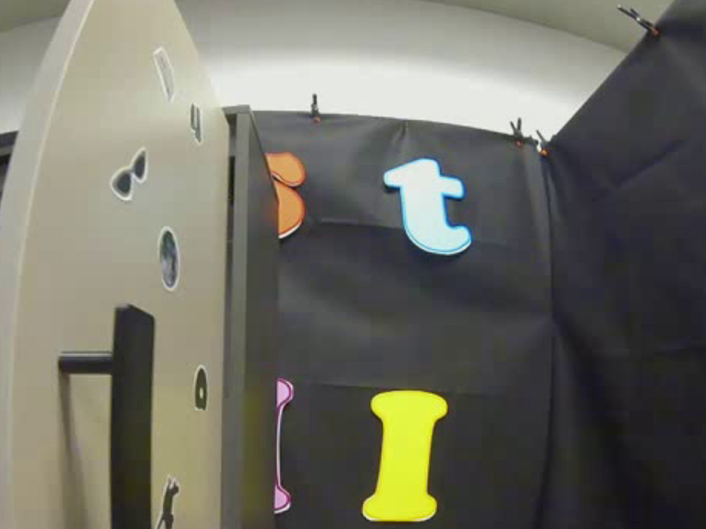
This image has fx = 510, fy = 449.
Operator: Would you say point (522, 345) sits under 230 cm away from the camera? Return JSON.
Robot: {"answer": true}
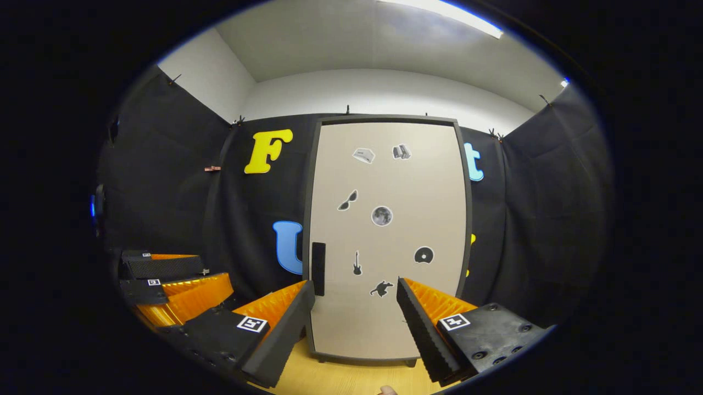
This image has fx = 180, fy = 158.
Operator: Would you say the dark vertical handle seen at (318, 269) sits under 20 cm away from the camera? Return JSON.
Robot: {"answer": false}
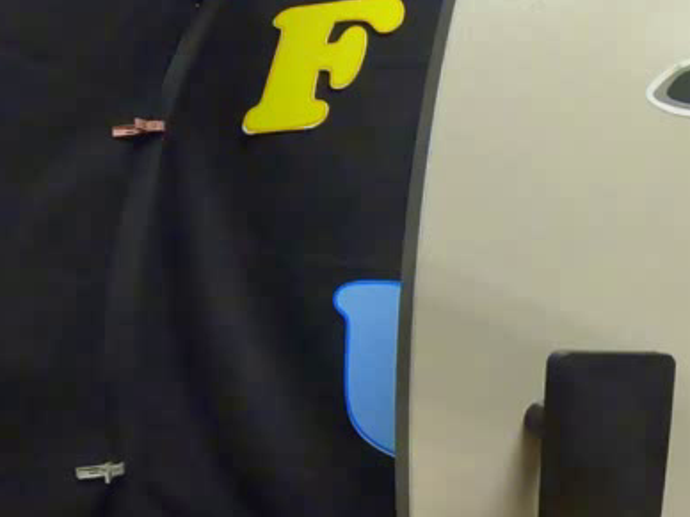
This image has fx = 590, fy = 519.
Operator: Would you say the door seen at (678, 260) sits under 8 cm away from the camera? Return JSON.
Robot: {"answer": false}
